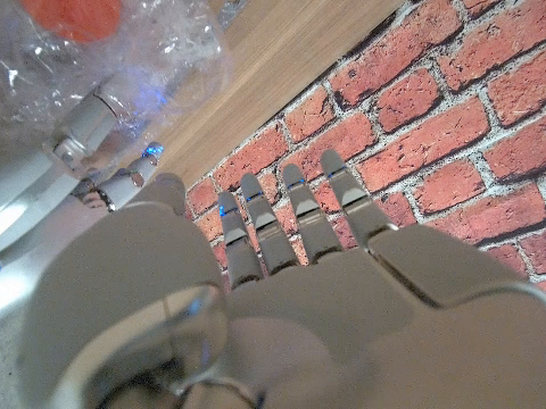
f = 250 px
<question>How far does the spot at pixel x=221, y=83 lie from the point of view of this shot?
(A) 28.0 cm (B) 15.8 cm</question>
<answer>A</answer>
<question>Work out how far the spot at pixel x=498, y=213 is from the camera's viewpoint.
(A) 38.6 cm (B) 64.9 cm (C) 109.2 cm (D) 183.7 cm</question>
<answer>A</answer>
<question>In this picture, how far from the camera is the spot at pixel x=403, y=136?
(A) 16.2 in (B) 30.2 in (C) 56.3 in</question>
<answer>A</answer>
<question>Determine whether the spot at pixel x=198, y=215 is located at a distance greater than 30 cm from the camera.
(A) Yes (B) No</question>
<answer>A</answer>
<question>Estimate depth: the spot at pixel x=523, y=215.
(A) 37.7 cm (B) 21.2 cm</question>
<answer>A</answer>
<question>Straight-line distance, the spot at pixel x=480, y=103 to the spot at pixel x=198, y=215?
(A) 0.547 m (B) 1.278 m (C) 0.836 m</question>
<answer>A</answer>
